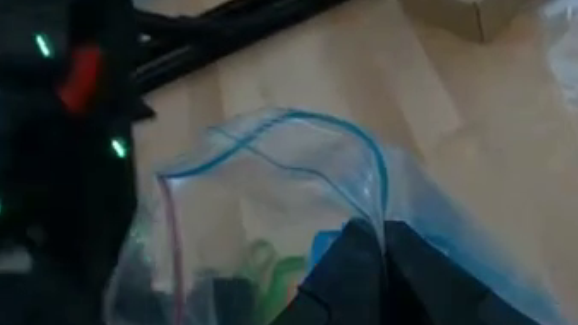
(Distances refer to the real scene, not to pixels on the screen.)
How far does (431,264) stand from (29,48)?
26.7 cm

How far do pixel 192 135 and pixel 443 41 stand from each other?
27.6 centimetres

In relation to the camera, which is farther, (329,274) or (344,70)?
(344,70)

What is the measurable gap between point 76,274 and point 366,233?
0.802 ft

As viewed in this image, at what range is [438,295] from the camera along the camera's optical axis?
0.071 meters

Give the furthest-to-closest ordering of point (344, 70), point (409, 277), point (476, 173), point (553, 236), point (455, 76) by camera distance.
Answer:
point (344, 70)
point (455, 76)
point (476, 173)
point (553, 236)
point (409, 277)

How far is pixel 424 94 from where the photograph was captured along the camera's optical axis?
1.655 feet

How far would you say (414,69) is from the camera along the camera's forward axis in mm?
526

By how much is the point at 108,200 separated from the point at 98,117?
0.046 m

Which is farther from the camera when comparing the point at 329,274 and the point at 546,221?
the point at 546,221

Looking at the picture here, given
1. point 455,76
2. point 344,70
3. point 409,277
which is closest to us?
point 409,277

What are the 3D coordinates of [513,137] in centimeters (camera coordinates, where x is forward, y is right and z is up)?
(44.3, 18.4, 2.0)

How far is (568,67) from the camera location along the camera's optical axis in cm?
45.7

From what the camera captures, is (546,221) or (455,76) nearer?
(546,221)

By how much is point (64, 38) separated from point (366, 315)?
0.869 ft

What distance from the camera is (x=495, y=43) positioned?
1.653ft

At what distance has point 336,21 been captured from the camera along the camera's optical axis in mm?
610

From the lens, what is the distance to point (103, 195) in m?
0.310

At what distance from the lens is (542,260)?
1.251 ft

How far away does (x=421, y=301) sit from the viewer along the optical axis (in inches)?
2.77

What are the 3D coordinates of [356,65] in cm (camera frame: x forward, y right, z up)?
(55.9, 6.9, 9.8)

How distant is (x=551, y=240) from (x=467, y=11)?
0.715 ft

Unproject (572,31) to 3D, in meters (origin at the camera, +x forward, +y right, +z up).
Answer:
(0.475, 0.251, 0.116)
